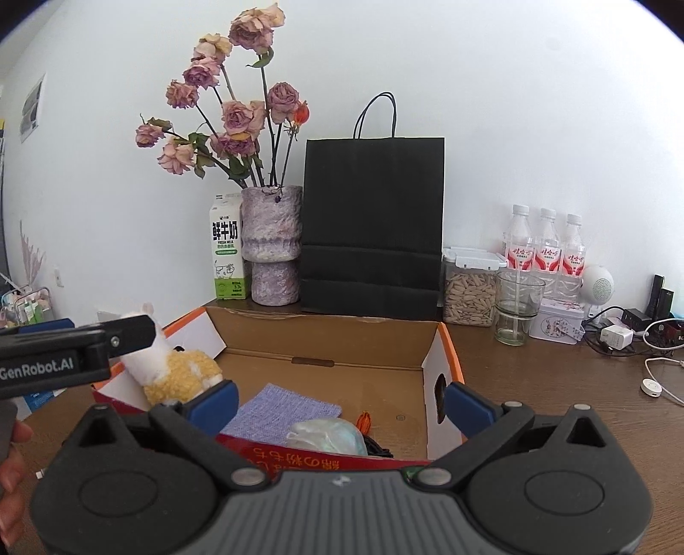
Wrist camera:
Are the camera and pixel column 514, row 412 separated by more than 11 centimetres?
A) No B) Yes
A)
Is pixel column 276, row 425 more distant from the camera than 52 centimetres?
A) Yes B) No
B)
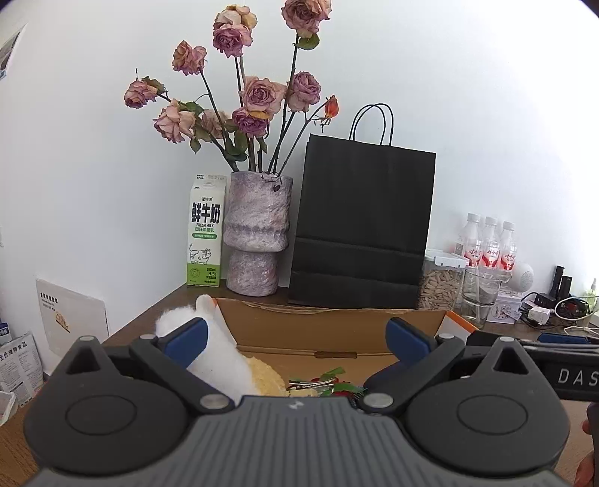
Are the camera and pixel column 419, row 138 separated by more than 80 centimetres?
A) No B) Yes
A)
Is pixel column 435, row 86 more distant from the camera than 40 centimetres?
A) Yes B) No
A)
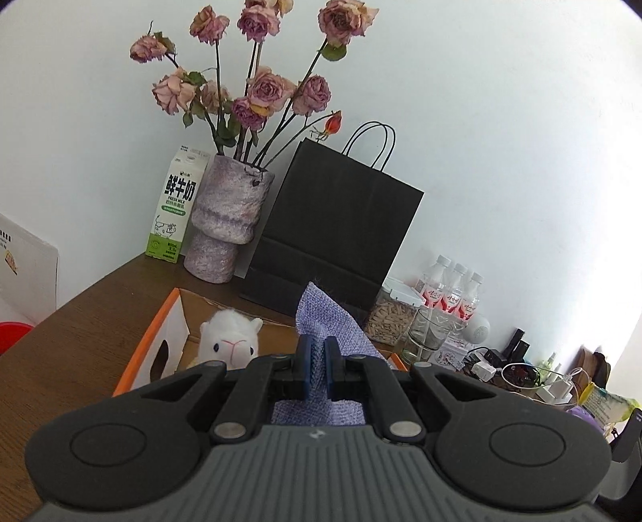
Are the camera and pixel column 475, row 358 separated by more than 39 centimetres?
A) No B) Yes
B)
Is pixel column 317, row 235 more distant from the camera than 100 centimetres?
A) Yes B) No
B)
